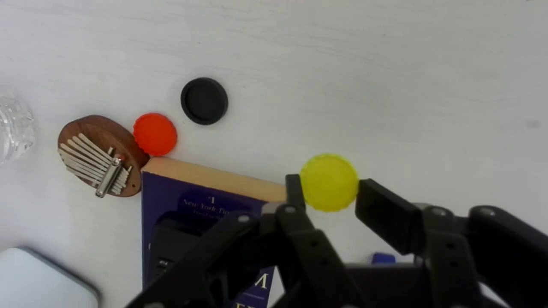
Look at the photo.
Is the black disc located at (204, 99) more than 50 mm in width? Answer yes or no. no
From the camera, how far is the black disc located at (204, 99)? 214 mm
